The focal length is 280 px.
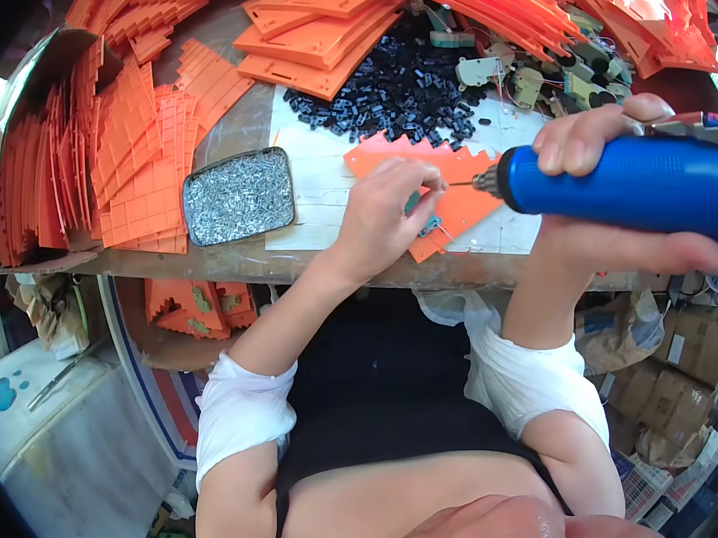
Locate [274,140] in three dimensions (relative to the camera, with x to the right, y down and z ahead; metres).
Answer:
(-0.099, -0.147, 0.291)

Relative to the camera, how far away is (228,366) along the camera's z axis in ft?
0.911

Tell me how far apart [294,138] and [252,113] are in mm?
67

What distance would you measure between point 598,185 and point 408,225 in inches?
6.33

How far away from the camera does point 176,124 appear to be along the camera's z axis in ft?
0.838

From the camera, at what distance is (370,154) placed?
273 millimetres

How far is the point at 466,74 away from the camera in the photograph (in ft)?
0.830

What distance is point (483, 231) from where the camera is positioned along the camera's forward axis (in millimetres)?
312

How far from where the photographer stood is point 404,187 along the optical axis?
199 mm

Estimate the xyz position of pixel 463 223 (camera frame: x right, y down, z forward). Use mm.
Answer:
(113, -50, 290)

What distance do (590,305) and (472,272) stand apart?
84.3cm

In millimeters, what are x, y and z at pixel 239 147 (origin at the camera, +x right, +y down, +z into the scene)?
(-143, -143, 290)

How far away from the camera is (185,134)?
0.264 m

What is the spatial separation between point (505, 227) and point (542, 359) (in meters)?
0.166

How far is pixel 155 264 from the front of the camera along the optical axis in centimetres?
30.9

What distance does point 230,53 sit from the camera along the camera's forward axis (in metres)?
0.264
